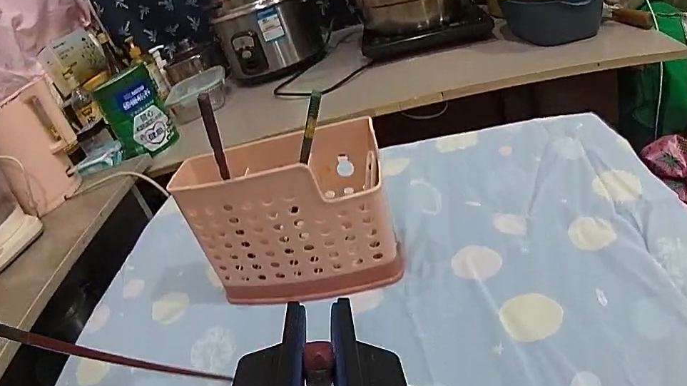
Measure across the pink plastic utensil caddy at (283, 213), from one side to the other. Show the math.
Physical span ≈ 15.7 cm
Edge pixels: (266, 139), (303, 300)
Span in the image = √((303 − 266)² + (300 − 139)²) = 165 px
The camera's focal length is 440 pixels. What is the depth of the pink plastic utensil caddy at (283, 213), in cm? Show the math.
Distance from the camera = focal length × physical span / span in the image = 440 × 15.7 / 165 = 41.9 cm
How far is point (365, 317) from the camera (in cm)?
37.7
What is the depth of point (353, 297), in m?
0.404
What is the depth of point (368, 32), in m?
0.911
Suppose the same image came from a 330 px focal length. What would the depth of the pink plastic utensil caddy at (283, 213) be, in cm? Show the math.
Distance from the camera = focal length × physical span / span in the image = 330 × 15.7 / 165 = 31.4 cm
